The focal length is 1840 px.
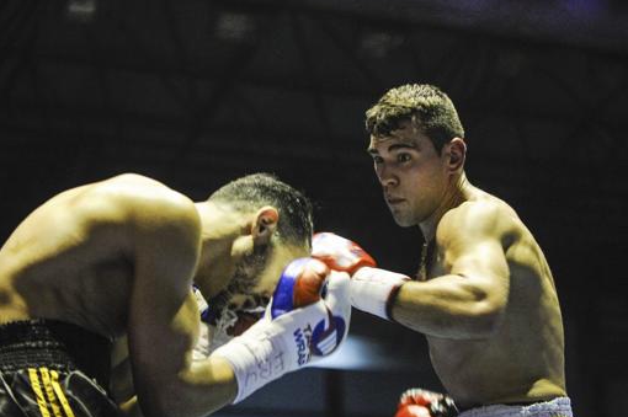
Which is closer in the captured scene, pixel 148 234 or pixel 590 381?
pixel 148 234

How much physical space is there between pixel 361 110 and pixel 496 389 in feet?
41.6

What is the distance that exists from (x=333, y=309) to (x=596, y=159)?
1441cm

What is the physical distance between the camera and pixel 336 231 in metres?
18.5

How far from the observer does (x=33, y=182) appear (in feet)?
55.3

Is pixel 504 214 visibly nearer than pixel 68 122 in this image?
Yes

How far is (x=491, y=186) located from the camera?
18.6 metres

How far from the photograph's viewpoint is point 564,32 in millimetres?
11970

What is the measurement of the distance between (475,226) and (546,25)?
7399 millimetres

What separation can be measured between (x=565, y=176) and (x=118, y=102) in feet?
15.2

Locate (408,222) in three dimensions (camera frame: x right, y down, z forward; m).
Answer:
(0.28, 0.04, 5.39)

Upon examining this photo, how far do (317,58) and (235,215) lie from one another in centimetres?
1165

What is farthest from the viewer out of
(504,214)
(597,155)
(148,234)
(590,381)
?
(590,381)

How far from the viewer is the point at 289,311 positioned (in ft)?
13.9

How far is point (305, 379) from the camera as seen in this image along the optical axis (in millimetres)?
20772

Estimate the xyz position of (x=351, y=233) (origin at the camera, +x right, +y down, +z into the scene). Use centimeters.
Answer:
(38, 25, 1875)

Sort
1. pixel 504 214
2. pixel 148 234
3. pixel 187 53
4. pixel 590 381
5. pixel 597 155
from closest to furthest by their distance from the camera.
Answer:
pixel 148 234 < pixel 504 214 < pixel 187 53 < pixel 597 155 < pixel 590 381

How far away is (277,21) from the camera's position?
591 inches

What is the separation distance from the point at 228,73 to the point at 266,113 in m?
1.78

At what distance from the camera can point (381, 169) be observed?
5332 millimetres

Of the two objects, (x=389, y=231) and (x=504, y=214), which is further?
(x=389, y=231)

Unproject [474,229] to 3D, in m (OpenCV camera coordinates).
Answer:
(0.42, 0.05, 4.77)

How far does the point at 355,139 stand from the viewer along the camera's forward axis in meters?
17.5
